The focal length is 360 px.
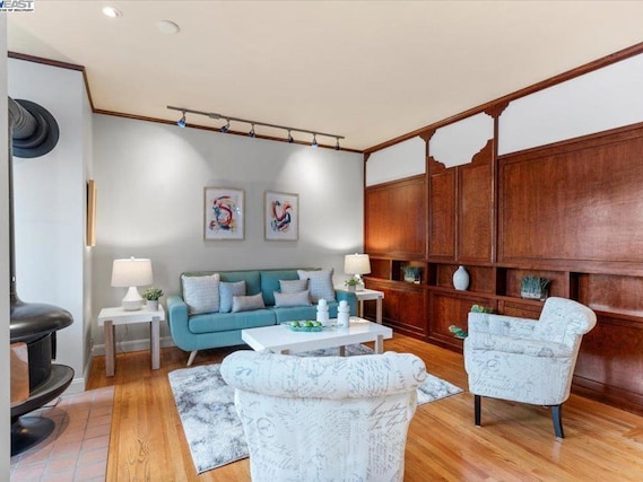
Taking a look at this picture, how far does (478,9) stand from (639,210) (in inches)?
74.8

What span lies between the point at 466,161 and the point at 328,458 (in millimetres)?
3538

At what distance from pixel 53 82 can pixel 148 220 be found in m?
1.69

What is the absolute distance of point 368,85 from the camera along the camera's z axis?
3336 mm

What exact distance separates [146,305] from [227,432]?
2033 millimetres

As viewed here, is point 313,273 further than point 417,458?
Yes

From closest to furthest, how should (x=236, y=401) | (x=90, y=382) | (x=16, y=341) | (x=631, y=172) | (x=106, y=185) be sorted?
1. (x=236, y=401)
2. (x=16, y=341)
3. (x=631, y=172)
4. (x=90, y=382)
5. (x=106, y=185)

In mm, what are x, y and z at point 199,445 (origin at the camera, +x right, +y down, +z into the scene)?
(-754, 1265, 2213)

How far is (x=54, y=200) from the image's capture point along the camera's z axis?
292 centimetres

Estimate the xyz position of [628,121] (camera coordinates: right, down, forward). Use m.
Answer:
(2.34, -0.91, 2.71)

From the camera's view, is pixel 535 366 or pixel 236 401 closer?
pixel 236 401

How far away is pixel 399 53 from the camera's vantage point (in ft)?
9.02

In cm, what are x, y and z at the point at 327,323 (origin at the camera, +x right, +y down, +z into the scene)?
(5, 79, 341)

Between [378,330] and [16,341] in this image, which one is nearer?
[16,341]

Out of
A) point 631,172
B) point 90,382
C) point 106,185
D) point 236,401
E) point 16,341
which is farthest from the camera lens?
point 106,185

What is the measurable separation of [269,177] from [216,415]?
3.20 meters

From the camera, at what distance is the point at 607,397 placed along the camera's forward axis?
280cm

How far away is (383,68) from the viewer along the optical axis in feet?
9.83

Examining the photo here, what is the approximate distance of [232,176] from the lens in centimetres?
471

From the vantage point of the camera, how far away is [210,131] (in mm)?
4573

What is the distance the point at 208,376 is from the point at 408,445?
6.27 ft

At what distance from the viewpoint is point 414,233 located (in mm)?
4779

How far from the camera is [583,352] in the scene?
2.98 m
